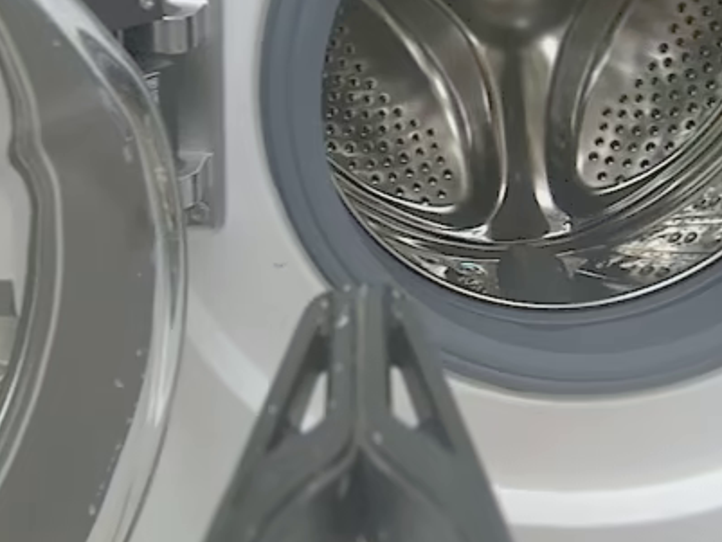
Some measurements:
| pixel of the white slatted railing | No white slatted railing visible |
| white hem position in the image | Not in this picture |
| pixel x=652, y=528 range from camera | 53.1 cm |
| the drum at x=564, y=51 depth | 81.0 cm |
